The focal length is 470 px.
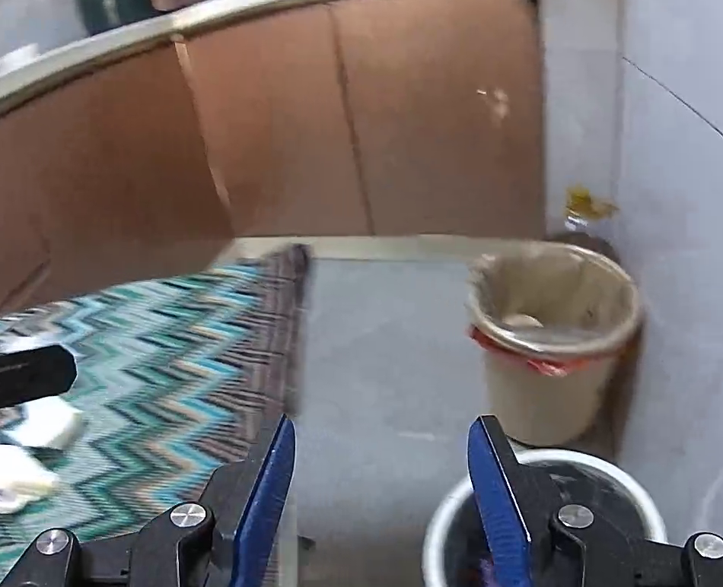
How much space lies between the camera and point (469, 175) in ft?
3.582

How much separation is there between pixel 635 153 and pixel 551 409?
17.31 inches

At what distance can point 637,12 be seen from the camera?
51.7 cm

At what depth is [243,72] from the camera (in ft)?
3.545

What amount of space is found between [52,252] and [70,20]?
1056mm

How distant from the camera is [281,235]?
137.6 centimetres

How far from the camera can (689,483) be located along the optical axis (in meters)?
0.355

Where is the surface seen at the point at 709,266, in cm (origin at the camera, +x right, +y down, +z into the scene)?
(33.7, -2.9, 36.4)

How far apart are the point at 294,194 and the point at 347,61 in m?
0.408

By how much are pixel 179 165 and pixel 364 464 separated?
0.880 m

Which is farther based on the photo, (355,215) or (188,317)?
(355,215)

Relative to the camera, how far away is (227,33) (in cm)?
102.2

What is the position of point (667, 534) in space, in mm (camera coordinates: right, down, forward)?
(334, 264, 383)

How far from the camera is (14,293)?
2.325 feet

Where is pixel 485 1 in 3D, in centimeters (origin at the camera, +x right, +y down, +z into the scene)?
(25.3, -61.6, 82.1)

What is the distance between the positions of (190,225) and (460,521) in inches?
41.27

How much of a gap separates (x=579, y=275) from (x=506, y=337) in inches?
9.46

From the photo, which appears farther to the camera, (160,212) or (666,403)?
(160,212)

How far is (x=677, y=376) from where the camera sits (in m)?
0.439

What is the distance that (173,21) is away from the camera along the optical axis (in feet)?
3.341

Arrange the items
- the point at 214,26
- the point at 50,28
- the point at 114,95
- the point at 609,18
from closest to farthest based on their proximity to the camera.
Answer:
the point at 609,18 → the point at 114,95 → the point at 214,26 → the point at 50,28

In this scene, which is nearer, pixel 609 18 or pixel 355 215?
pixel 609 18

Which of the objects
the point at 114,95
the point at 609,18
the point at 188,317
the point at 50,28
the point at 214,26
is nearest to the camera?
the point at 188,317
